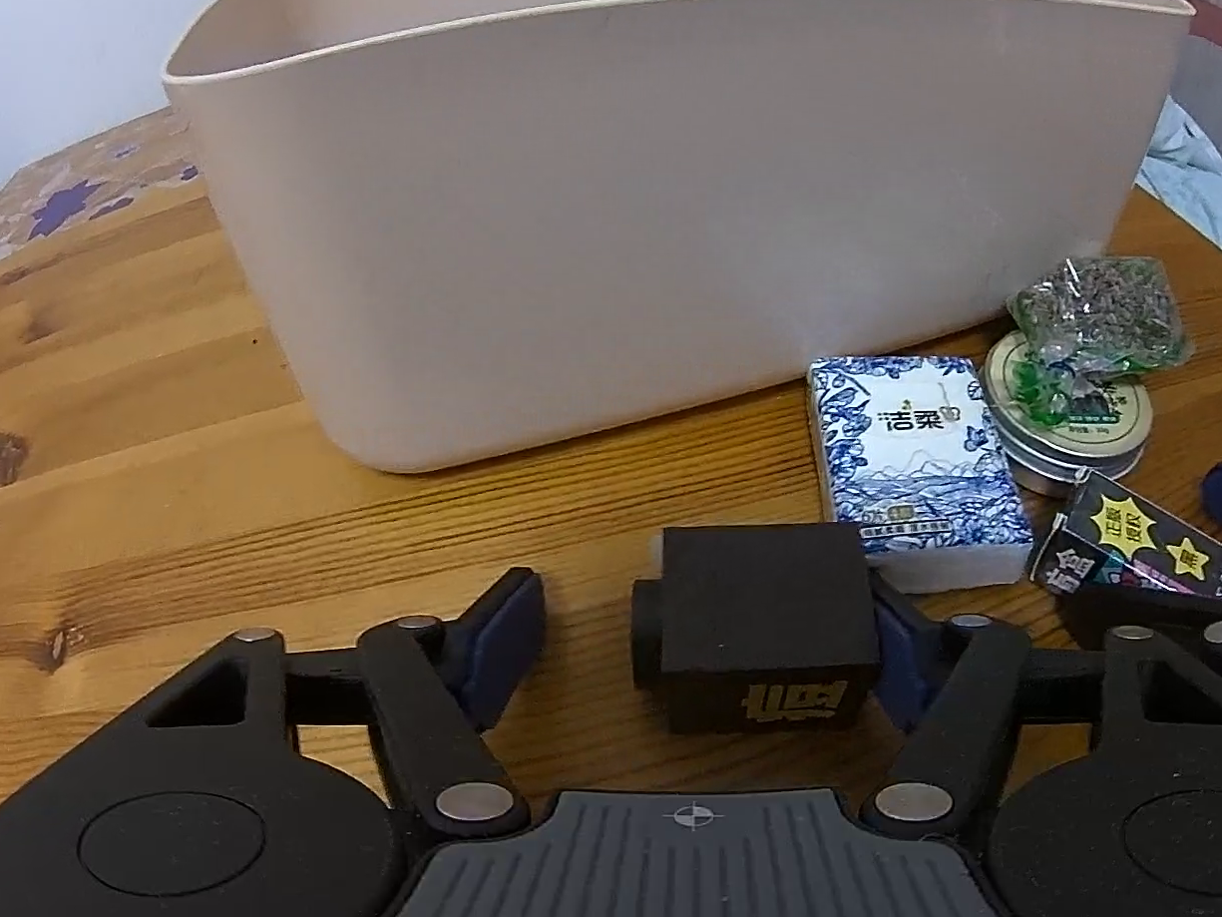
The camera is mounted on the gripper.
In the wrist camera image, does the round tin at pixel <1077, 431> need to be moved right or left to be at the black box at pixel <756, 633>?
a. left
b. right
a.
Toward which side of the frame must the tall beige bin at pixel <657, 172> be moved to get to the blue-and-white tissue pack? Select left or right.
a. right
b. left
a.
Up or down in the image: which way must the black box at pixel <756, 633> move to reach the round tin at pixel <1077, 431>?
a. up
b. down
a.
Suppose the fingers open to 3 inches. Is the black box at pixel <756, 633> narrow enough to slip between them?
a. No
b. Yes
b.
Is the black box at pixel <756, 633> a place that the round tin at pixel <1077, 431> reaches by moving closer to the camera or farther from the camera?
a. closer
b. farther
a.
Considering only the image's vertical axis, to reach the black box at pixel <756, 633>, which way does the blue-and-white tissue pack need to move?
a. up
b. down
b.
